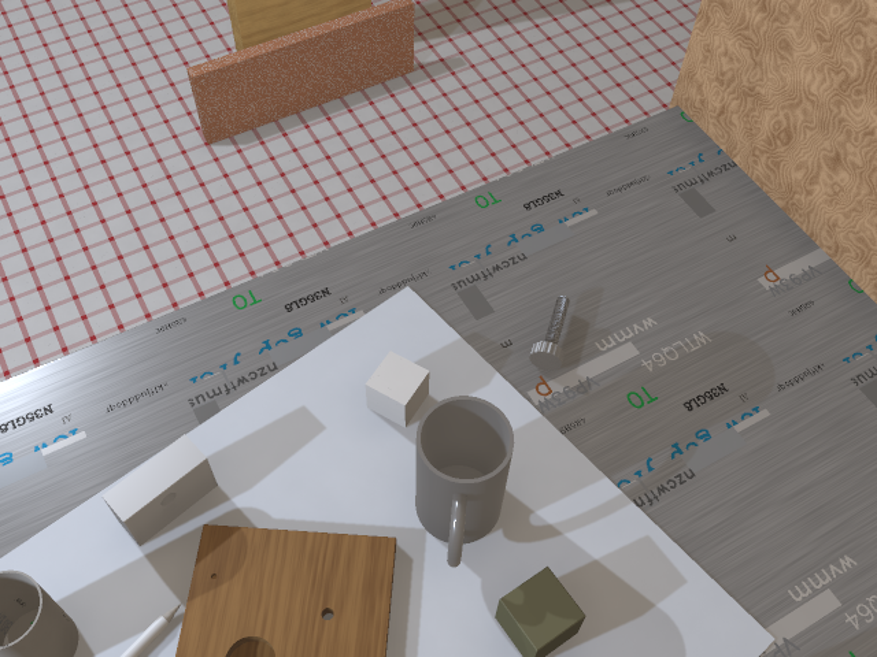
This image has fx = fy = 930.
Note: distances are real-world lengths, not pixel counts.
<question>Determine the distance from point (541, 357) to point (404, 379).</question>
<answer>4.9 inches</answer>
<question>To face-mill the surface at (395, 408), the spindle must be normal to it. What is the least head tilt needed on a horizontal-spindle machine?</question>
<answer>1°</answer>
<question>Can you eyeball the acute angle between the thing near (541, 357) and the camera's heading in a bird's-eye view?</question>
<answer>15°</answer>
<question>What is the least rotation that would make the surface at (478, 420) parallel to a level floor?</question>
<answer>90°</answer>
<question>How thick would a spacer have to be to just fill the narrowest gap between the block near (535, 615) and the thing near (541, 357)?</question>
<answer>7.5 inches</answer>
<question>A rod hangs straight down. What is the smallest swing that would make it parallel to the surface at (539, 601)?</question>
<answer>90°</answer>
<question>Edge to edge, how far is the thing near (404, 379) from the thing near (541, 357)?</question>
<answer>3.6 inches</answer>
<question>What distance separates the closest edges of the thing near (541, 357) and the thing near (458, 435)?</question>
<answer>4.3 inches</answer>
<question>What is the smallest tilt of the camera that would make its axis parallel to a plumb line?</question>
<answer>34°</answer>
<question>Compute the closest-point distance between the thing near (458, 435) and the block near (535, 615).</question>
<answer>1.4 inches</answer>
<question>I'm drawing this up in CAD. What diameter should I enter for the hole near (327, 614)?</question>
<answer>0.4 inches</answer>
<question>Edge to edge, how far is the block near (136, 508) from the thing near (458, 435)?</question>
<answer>6.2 inches</answer>
